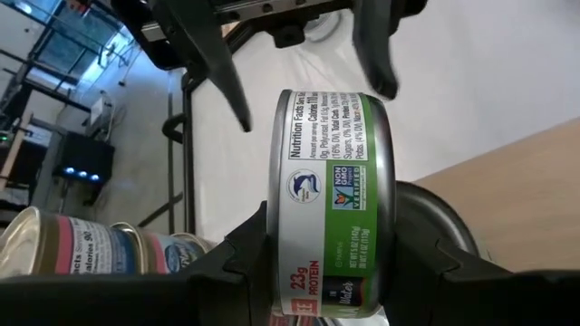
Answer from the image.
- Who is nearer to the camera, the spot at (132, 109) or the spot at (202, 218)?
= spot at (202, 218)
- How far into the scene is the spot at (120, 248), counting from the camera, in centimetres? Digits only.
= 14.5
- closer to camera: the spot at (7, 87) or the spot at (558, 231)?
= spot at (558, 231)
